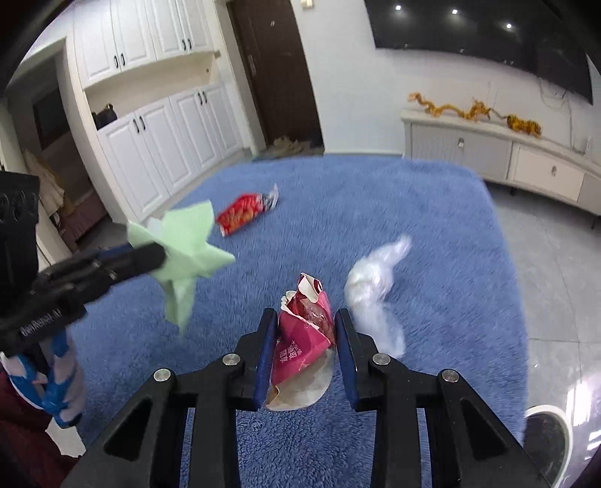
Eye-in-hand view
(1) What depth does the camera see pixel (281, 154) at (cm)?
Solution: Approx. 197.4 cm.
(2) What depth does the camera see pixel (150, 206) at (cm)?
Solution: Approx. 156.9 cm.
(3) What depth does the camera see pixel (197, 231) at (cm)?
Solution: Approx. 14.6 cm.
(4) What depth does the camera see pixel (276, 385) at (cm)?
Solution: Approx. 9.7 cm.
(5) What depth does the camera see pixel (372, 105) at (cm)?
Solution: Approx. 120.8 cm.
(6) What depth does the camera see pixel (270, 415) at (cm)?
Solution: Approx. 12.8 cm.
